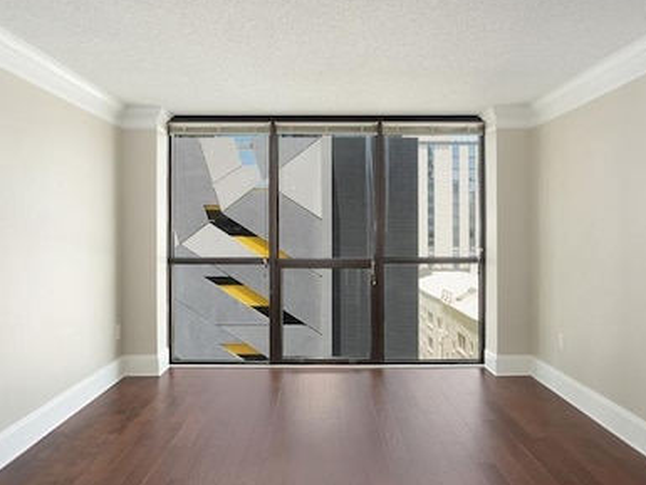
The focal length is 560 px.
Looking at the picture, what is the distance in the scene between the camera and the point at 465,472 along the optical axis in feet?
10.5

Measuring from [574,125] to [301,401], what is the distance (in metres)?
3.06

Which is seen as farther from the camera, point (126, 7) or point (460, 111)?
point (460, 111)

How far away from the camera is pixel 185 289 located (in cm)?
566

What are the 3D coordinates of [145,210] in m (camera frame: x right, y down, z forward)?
(-1.65, -0.30, 5.23)

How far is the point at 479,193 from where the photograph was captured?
568 centimetres

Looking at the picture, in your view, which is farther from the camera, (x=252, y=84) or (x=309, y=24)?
(x=252, y=84)

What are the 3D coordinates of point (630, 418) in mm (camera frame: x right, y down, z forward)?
(1955, 1118, 3631)

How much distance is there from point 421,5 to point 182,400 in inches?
134

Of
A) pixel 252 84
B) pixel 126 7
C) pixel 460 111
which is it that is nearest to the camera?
pixel 126 7

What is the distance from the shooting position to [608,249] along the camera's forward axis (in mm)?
3926

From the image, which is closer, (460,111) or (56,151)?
(56,151)

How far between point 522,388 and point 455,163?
2.23 meters

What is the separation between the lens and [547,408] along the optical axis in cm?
432

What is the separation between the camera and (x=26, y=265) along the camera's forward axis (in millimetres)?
3567

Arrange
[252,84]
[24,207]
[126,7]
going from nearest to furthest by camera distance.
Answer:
[126,7], [24,207], [252,84]

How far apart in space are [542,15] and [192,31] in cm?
189

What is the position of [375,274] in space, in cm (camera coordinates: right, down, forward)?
(52, 31, 565)

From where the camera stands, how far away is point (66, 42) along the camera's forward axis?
3.31 metres

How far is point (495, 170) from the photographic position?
5.31 meters

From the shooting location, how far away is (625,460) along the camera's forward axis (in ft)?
11.0

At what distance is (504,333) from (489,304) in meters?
0.32

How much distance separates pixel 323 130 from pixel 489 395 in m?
2.84
